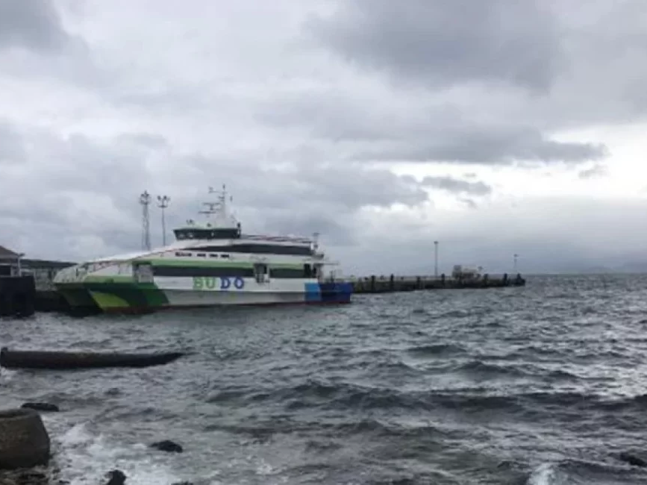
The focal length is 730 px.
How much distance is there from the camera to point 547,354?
2665 centimetres

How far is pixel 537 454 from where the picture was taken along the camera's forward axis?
1308 cm

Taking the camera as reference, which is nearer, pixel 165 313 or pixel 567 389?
pixel 567 389

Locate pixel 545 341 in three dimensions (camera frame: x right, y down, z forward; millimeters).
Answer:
(9235, 4129, 31085)

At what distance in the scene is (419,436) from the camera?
14.5 m

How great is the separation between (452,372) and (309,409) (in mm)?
6460

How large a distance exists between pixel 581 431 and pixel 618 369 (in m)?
8.95

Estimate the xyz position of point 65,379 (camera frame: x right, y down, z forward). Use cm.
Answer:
(-786, 417, 2204)

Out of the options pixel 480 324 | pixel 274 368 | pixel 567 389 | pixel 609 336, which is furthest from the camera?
pixel 480 324

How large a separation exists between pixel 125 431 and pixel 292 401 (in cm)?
459

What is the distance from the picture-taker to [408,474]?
39.5 feet

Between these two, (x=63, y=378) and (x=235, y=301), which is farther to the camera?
(x=235, y=301)

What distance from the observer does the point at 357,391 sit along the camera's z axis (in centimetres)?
1902

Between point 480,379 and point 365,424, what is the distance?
6.52 meters

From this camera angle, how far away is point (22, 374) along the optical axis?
74.5 ft

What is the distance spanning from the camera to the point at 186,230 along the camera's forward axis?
57.3 m

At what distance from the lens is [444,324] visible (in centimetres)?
4205

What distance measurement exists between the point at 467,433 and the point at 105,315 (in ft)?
136

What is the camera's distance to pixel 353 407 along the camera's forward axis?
691 inches

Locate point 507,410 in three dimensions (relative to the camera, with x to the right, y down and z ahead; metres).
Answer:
(4.14, 3.79, 16.73)

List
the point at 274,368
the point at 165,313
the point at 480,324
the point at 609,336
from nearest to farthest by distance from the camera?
the point at 274,368 < the point at 609,336 < the point at 480,324 < the point at 165,313

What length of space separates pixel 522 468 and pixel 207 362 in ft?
51.4

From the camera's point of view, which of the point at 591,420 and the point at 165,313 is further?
the point at 165,313
